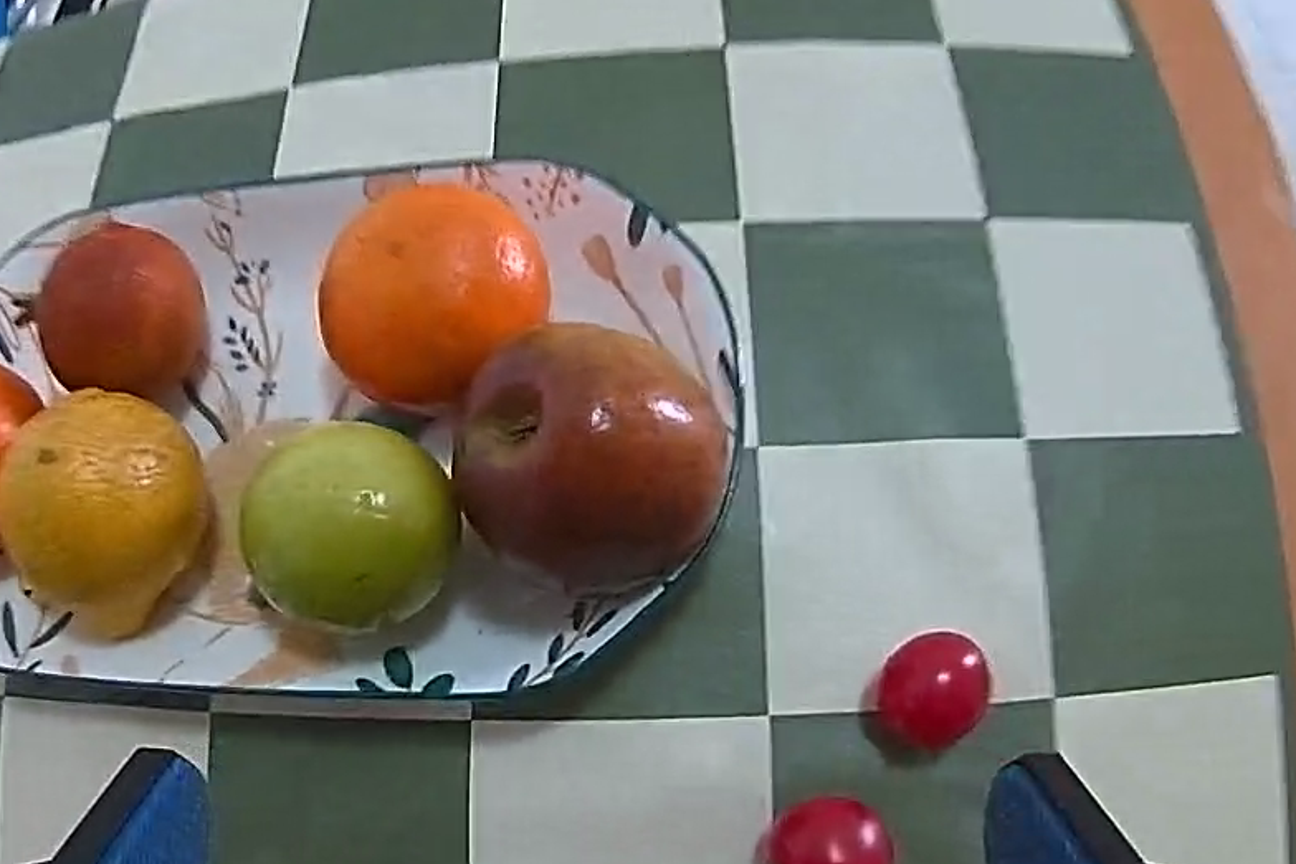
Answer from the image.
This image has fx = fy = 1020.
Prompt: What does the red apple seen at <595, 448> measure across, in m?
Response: about 0.06 m

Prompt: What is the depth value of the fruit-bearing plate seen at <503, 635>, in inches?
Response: about 10 in

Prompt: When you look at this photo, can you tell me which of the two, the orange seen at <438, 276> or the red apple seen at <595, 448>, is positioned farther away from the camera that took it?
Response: the orange

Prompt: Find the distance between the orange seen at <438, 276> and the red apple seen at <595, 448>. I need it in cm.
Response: about 7 cm

